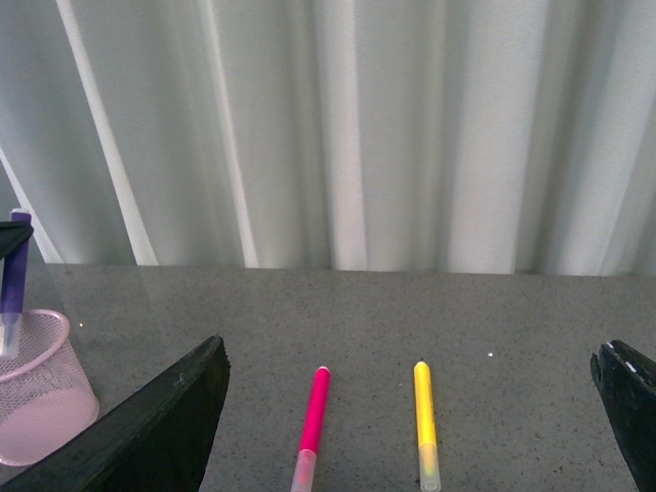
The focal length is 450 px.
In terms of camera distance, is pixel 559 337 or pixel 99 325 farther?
pixel 99 325

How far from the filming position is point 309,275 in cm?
65.2

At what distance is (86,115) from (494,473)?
664mm

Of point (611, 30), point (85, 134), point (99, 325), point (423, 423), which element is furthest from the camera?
point (85, 134)

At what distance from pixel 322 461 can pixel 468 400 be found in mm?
151

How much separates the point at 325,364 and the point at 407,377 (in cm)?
9.0

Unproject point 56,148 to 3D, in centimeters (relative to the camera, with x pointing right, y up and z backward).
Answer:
(-37.3, 13.5, -65.5)

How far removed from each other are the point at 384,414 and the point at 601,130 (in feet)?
1.368

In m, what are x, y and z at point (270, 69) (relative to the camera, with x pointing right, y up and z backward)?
(-0.068, 0.212, -0.548)

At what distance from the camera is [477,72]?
49.8 centimetres

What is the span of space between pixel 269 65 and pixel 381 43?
13.9 centimetres

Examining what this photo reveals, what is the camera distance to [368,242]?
616mm

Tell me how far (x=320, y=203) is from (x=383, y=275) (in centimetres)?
13.9

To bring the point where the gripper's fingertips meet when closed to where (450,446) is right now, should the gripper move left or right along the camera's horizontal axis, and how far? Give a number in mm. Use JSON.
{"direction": "right", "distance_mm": 90}

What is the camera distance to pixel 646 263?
62.2 centimetres

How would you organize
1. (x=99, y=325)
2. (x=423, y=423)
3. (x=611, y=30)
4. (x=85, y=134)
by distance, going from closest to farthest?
(x=423, y=423)
(x=611, y=30)
(x=99, y=325)
(x=85, y=134)

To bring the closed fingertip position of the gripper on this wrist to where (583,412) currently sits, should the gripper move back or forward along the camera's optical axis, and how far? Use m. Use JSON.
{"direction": "forward", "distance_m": 0.293}

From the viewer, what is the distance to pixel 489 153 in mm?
535

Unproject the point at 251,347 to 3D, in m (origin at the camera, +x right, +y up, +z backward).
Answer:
(-0.086, -0.117, -0.518)

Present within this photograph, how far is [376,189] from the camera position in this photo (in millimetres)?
581

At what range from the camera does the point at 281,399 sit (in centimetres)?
44.4

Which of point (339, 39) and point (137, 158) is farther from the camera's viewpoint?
point (137, 158)

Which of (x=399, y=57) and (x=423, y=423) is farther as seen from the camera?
(x=399, y=57)

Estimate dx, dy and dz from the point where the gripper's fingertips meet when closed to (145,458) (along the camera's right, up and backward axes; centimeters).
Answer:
(-4.6, -0.8, 2.7)

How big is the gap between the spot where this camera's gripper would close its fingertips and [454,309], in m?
0.477

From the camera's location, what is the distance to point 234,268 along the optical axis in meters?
0.683

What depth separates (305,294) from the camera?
0.605m
